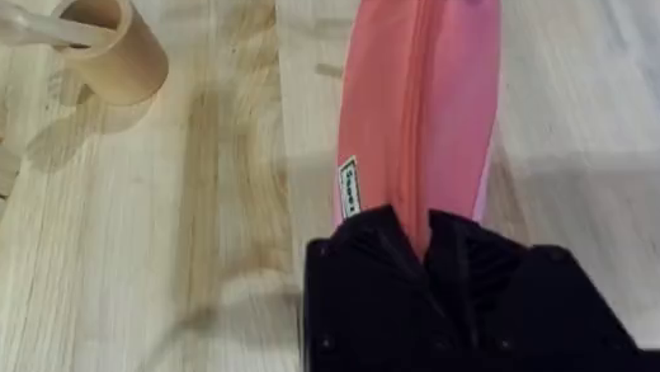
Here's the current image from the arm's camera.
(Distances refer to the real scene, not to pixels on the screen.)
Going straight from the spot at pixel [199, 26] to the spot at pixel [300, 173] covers 14.8cm.
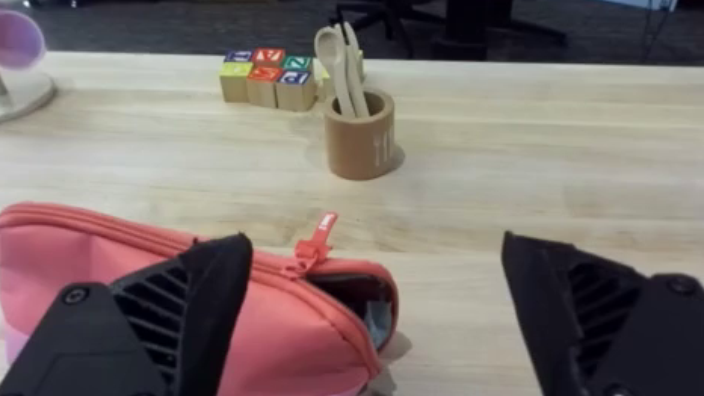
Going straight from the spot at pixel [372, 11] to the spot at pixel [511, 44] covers 73.4cm.
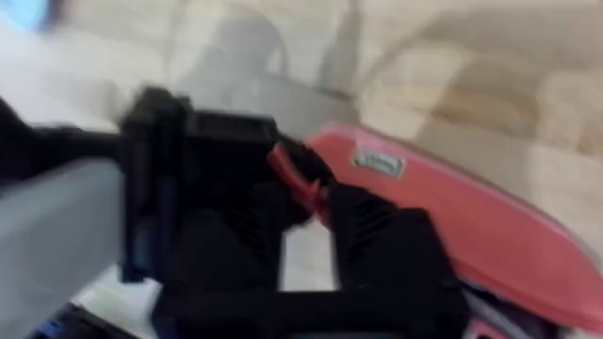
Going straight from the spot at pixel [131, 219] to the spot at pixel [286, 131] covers 17.2cm.
